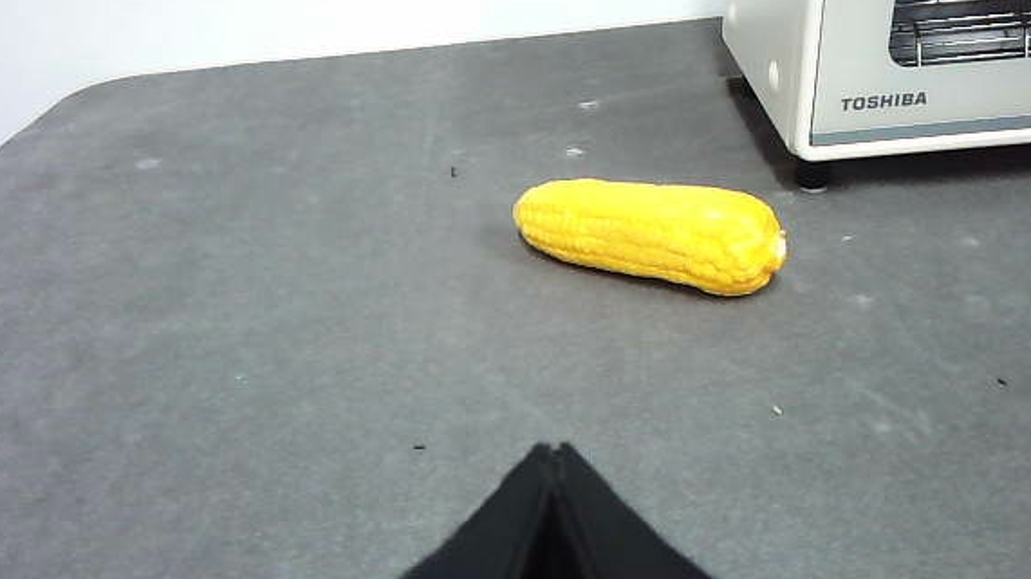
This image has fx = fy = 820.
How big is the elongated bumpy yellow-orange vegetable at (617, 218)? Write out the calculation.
Actual size ≈ 12.9 cm
Opposite edges: (521, 198), (784, 255)
Size in pixels = √((784 − 521)² + (255 − 198)²) = 269 px
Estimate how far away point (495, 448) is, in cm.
29.8
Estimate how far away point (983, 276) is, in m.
0.360
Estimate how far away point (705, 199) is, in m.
0.355
